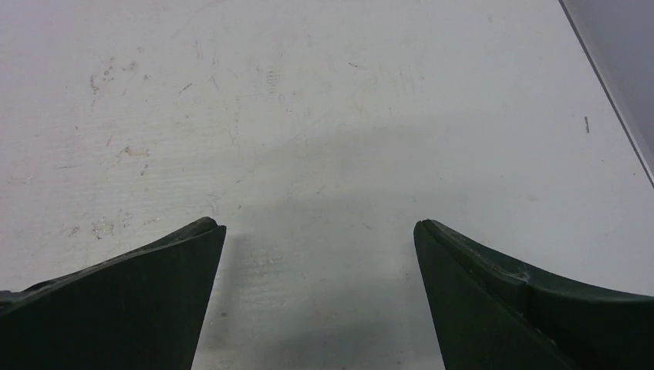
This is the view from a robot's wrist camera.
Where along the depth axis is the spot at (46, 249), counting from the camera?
16.5 centimetres
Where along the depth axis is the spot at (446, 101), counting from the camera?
22.2 centimetres
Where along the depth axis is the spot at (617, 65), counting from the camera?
26.9 centimetres
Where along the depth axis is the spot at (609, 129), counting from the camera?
23.0 centimetres
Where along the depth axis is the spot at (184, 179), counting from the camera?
18.5 centimetres
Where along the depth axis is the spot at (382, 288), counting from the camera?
17.6 centimetres
